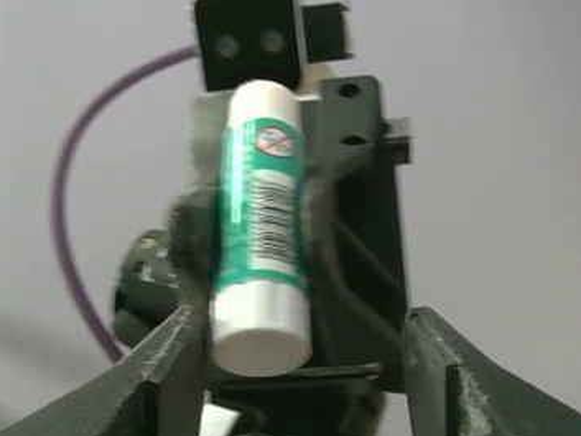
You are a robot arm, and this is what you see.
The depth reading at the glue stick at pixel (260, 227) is 14.9cm.
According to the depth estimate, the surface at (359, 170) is 21.8cm from the camera.
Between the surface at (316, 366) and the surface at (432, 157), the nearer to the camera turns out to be the surface at (316, 366).
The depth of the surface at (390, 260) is 22.3cm.
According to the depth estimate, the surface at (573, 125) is 66.8cm from the camera.
